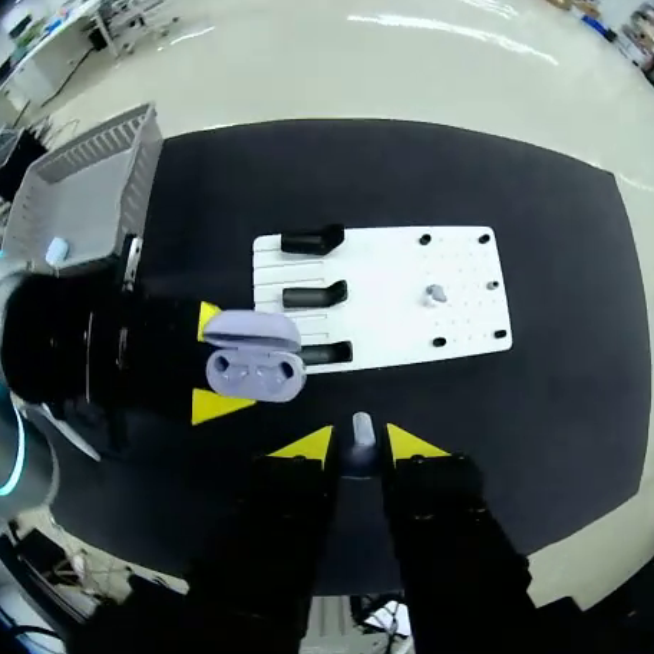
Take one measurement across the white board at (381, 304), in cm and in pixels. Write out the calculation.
Real size ≈ 15.7 cm
Endpoints: (376, 229), (386, 366)
Apparent size = √((386 − 376)² + (366 − 229)²) = 137 px
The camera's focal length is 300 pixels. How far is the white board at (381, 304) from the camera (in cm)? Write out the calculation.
Distance = focal length × real size / apparent size = 300 × 15.7 / 137 = 34.4 cm
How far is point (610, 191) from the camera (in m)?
0.417
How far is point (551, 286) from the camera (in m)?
0.366
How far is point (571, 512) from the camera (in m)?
0.328
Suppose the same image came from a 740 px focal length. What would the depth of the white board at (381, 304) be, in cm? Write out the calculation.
Distance = focal length × real size / apparent size = 740 × 15.7 / 137 = 84.8 cm
